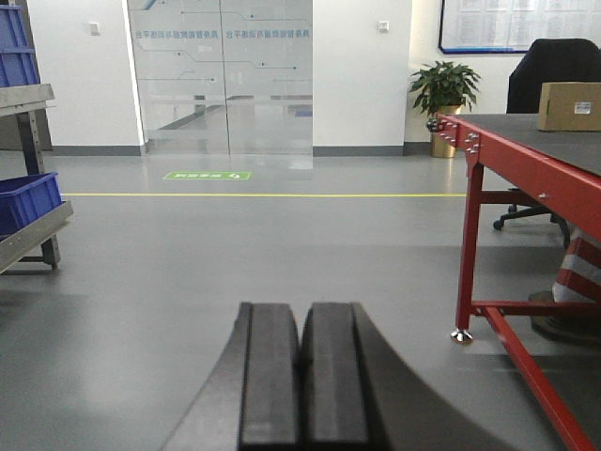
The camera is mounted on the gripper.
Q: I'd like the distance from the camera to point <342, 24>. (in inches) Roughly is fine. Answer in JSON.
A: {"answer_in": 169}
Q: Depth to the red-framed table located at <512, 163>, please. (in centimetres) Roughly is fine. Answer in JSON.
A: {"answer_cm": 126}
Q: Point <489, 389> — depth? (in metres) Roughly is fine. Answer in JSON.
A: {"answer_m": 1.46}
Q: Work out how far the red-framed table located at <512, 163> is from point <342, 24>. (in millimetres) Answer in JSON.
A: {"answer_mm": 3426}
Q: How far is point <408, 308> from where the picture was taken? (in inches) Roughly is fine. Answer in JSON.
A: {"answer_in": 75}
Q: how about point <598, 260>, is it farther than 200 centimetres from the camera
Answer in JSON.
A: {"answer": false}
